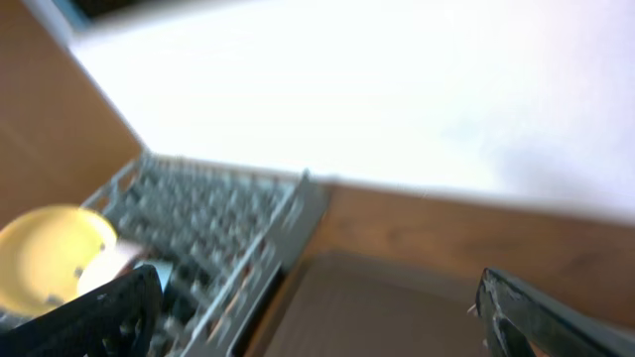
1. If the hand keeps moving straight where it points, how far until the fingertips are level with the brown tray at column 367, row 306?
The forward offset of the brown tray from the gripper's fingertips along the gripper's axis is 26.0 centimeters.
2. Is the brown tray left or right of the robot hand?
Relative to the end effector, the brown tray falls on the right.
3. How far do you have to raise or lower the gripper, in its own frame, to point straight at the brown tray?
Viewed through the wrist-mounted camera, the brown tray is displaced vertically from the gripper's boresight by 27.8 centimeters down.
